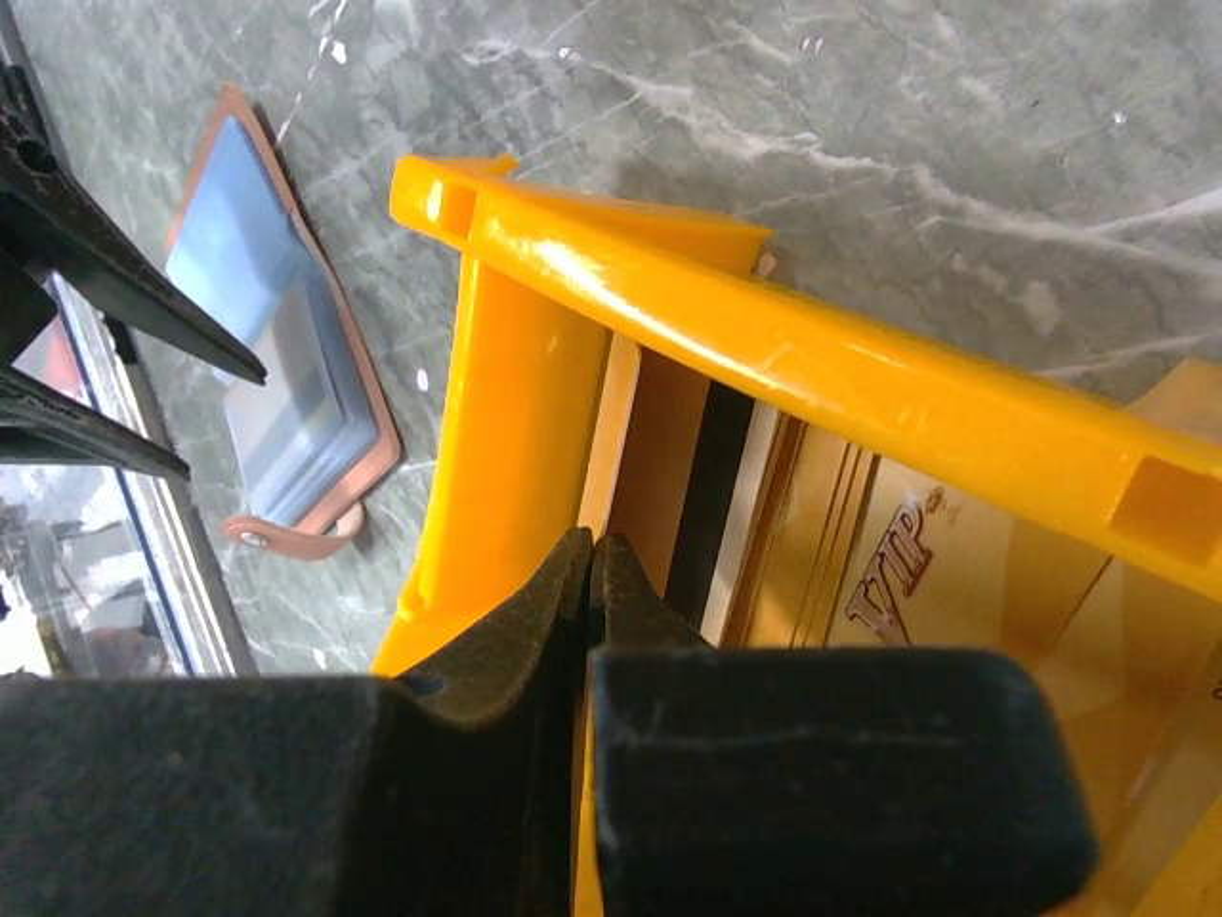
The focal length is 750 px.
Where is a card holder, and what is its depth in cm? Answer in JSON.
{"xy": [312, 434], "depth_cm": 26.8}
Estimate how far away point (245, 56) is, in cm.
28.7
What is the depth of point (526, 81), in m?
0.196
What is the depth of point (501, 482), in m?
0.163
